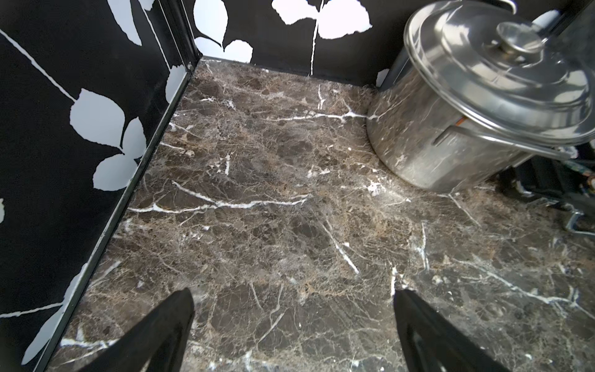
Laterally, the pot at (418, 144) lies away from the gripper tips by 0.19 m right.
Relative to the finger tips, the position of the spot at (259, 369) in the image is lower.
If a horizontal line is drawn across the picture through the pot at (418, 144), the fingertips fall below it.
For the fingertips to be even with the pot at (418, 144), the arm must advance 0.25 m.
